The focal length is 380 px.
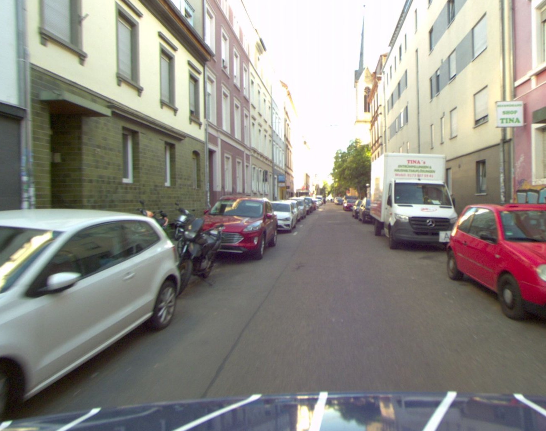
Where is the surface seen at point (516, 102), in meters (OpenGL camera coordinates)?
(7.91, 3.66, -11.17)

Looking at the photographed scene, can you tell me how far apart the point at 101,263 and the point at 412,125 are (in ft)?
88.8

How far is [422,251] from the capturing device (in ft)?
37.5

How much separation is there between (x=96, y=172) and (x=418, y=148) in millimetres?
21240

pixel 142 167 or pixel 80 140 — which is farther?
pixel 142 167

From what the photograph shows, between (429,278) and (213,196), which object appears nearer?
(429,278)

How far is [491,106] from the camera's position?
13252mm

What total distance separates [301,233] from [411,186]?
286 inches

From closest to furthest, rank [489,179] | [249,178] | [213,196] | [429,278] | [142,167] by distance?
1. [429,278]
2. [142,167]
3. [489,179]
4. [213,196]
5. [249,178]

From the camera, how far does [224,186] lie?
20.9 m

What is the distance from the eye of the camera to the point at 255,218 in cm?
1081

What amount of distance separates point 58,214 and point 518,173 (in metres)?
12.9

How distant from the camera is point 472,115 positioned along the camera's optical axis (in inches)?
595

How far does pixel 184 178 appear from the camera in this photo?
15.5 metres

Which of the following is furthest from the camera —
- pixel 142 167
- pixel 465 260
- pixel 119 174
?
pixel 142 167

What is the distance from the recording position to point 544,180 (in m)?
10.1

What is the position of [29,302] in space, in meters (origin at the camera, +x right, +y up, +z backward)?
(-1.72, -0.62, -3.04)

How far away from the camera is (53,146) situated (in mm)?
9488

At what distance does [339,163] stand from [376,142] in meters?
18.3

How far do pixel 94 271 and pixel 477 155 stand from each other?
15.1 meters

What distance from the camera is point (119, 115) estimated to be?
10784 mm

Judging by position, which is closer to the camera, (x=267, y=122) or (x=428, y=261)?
(x=428, y=261)

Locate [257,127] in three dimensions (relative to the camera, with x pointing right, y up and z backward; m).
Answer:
(-0.96, 7.07, -30.60)
